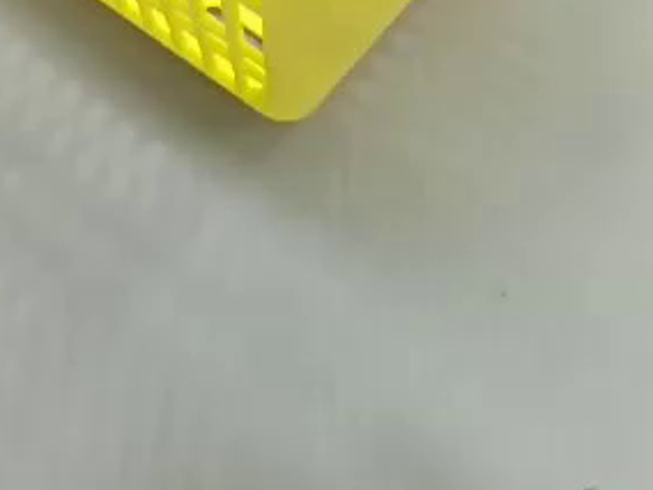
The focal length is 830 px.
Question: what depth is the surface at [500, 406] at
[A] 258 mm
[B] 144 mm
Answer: [A] 258 mm

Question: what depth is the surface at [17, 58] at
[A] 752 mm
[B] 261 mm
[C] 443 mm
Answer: [B] 261 mm

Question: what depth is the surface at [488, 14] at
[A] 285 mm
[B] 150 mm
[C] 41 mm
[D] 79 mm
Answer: [A] 285 mm

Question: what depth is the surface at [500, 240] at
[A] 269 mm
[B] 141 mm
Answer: [A] 269 mm

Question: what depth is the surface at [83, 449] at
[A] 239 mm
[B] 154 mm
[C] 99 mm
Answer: [A] 239 mm

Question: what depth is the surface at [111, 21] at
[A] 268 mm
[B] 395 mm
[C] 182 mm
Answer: [A] 268 mm

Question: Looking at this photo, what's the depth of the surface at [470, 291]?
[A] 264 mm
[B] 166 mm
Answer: [A] 264 mm

